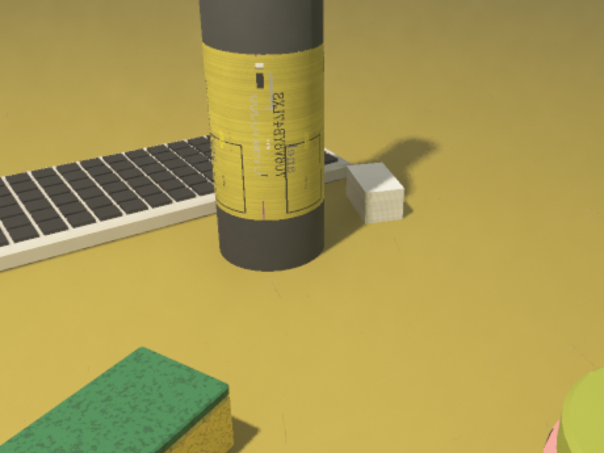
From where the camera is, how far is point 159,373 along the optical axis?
1.120ft

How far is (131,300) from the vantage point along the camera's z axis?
1.528 ft

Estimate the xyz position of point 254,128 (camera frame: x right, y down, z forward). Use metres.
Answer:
(-0.029, -0.061, 0.442)

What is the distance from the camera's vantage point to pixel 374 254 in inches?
20.03

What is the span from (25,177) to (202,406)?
0.344 meters

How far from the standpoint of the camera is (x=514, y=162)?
655 millimetres

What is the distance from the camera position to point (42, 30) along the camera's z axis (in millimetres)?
1103

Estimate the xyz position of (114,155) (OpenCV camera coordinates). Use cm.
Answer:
(-15.9, -6.1, 63.2)

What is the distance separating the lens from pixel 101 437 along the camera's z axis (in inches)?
12.08

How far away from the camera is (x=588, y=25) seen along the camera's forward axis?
1.190m

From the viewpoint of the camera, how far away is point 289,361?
40.6 centimetres
